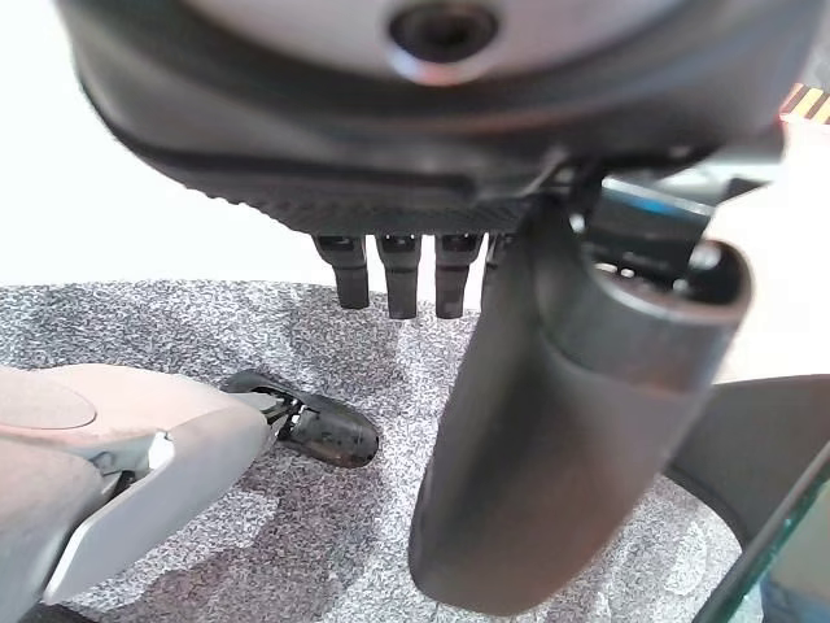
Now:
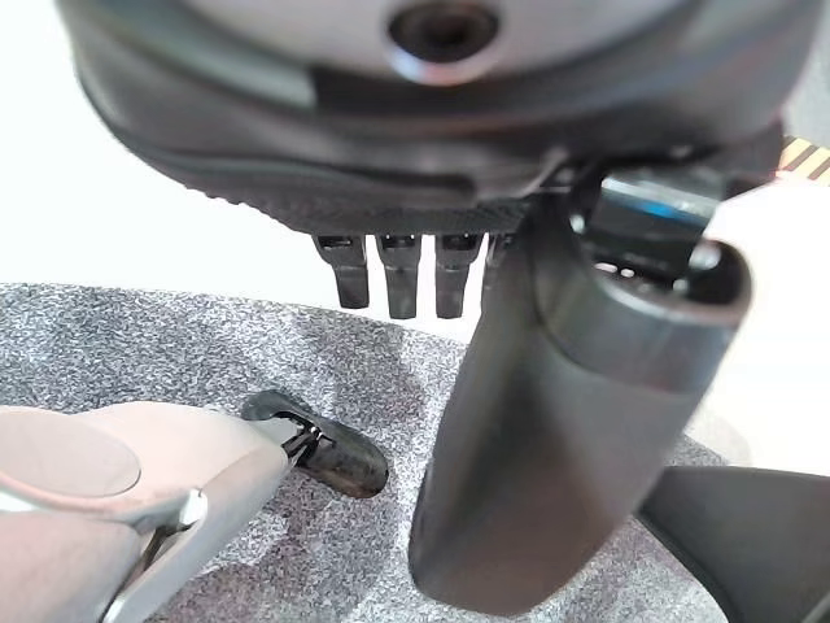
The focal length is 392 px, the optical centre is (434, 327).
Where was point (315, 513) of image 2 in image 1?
[309, 488]
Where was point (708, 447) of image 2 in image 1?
hidden
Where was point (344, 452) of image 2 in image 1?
[329, 422]
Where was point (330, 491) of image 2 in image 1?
[321, 464]
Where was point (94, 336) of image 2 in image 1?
[55, 335]
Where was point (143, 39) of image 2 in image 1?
on the gripper
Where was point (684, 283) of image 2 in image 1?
on the gripper
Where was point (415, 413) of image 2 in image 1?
[399, 377]
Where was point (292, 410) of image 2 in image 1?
[270, 386]
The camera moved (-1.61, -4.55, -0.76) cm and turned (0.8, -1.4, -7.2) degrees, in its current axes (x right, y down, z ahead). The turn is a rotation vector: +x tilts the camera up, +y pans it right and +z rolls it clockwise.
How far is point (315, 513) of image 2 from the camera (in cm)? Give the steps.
Same point in image 1: (309, 488)
Lens distortion: small
Corrected for the turn = (309, 488) rotated by (-0.8, 1.4, 7.2) degrees = (299, 477)
Shift in y = 477 - 513 = -36 px
Pixels from centre = 477 - 327 = 150 px
Depth = (focal length * move down - pixels from centre * move ahead) / shift = (392 * (-4.55) - 150 * (-0.76)) / (-36) = (-1783.6 - (-114)) / (-36) = -1669.6 / (-36) = 46.4 cm
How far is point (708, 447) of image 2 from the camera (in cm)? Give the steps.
Same point in image 1: hidden, so can't triangulate
Depth: about 62.4 cm
